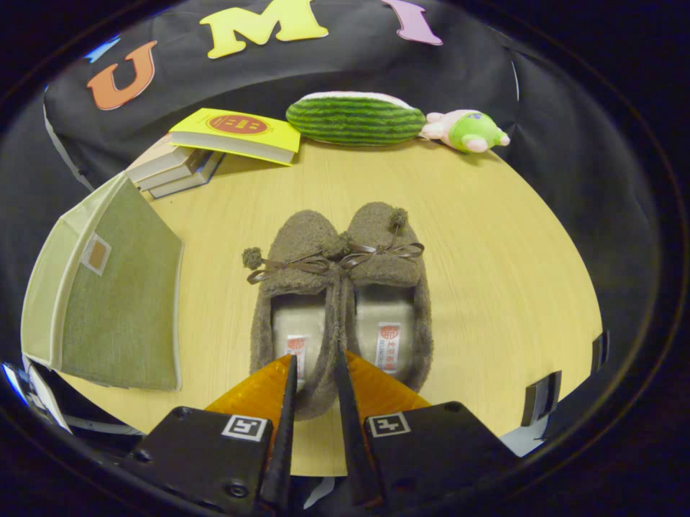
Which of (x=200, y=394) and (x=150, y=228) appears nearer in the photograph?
(x=200, y=394)

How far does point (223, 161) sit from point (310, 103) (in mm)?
281

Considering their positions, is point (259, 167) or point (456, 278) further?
point (259, 167)

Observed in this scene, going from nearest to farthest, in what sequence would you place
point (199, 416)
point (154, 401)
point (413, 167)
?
point (199, 416), point (154, 401), point (413, 167)

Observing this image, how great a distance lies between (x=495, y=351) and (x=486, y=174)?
1.338 feet

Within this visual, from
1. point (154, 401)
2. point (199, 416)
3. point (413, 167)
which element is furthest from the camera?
point (413, 167)

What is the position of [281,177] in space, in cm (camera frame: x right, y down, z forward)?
(-11.5, -17.6, 40.1)

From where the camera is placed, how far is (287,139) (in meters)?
0.409

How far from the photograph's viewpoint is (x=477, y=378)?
183 mm

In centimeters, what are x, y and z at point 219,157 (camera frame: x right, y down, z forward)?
(-30.7, -30.0, 47.1)

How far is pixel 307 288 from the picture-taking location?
162 millimetres

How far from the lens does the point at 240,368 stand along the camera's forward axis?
0.667ft

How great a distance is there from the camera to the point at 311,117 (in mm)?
385

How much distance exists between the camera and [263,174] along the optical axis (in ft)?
1.365

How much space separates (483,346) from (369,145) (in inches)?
18.47

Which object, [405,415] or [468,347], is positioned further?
[468,347]

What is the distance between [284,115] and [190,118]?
0.310 meters

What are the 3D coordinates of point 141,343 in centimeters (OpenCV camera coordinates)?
(-20.6, 10.3, 15.2)

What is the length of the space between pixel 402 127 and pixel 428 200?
204mm

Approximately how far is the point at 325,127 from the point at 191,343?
0.489 metres

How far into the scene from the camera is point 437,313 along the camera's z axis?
232 millimetres

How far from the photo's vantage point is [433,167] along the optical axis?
0.405 metres

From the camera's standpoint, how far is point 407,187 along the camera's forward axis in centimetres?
36.3
